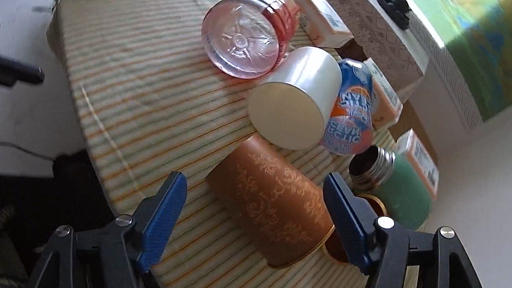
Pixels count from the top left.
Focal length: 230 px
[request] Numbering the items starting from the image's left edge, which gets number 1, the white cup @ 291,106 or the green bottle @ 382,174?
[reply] the white cup
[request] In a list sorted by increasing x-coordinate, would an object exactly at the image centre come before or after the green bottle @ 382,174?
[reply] before
